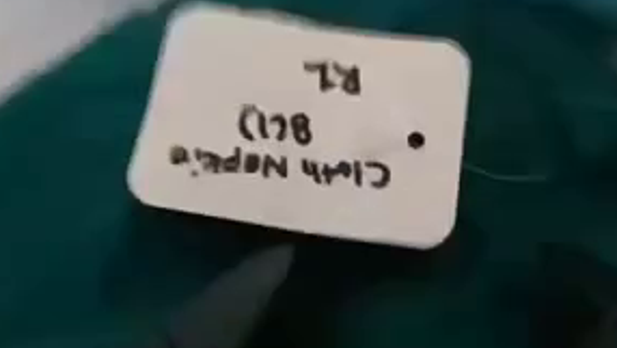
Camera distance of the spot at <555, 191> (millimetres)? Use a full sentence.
From where the picture was taken, the spot at <555, 191> is about 112 mm away.
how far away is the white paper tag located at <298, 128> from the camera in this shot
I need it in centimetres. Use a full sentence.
The z-distance from the camera to the white paper tag located at <298, 128> is 9.9 cm.
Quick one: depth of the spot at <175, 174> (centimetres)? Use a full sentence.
The spot at <175, 174> appears at a camera distance of 9.8 cm.
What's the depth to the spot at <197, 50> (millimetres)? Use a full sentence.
Looking through the camera, the spot at <197, 50> is about 103 mm away.
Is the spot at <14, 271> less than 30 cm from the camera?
Yes.
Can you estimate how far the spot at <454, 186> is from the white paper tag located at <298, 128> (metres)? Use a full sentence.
The segment joining the white paper tag located at <298, 128> and the spot at <454, 186> has a length of 0.023 m.
